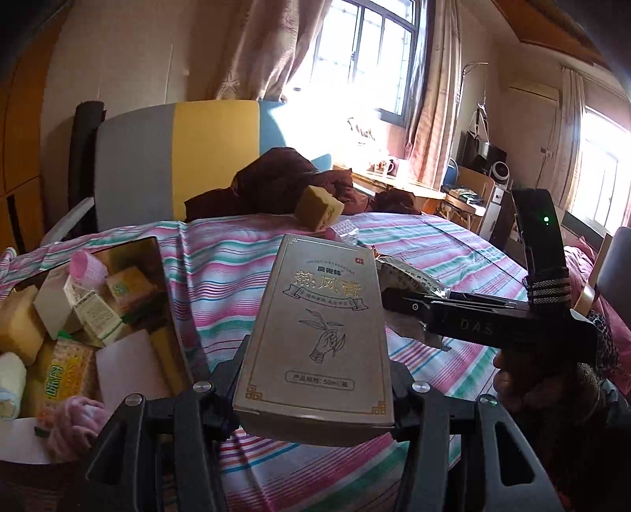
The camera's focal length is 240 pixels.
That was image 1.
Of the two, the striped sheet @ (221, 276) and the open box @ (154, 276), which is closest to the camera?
The open box is closer.

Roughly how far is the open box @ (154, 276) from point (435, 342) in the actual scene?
29.6 centimeters

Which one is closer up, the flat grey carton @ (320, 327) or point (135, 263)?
Pretty sure it's the flat grey carton @ (320, 327).

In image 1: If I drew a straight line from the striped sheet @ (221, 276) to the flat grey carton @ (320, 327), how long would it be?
I get 24.0 centimeters.

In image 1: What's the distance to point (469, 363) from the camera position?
22.5 centimeters from the camera.

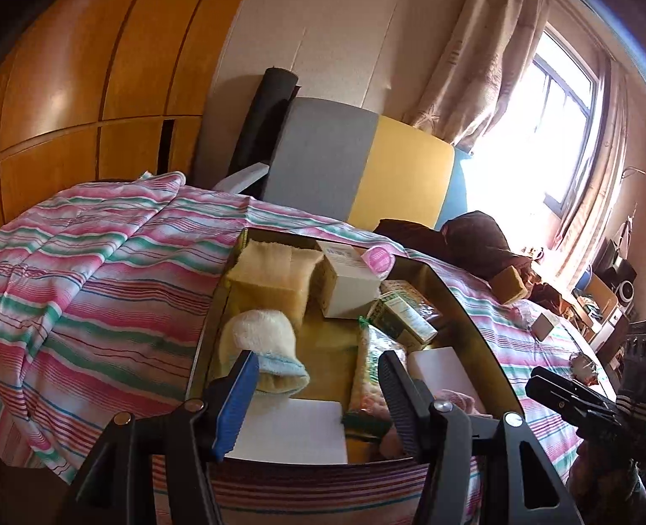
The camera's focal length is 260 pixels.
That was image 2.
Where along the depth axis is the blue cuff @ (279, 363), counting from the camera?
Approximately 15.7 centimeters.

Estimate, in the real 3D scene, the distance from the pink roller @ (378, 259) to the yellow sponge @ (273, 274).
~13.2 centimeters

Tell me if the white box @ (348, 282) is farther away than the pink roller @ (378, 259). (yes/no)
no

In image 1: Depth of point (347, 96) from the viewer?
Close to 126.6 centimeters.

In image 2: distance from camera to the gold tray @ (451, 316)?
Somewhere near 29.2 centimeters.

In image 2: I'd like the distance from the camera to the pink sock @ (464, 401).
Roughly 14.5 centimeters.

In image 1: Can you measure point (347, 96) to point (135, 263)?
160.8 centimeters

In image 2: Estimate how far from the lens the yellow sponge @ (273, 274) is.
It's 22.1 centimeters away.

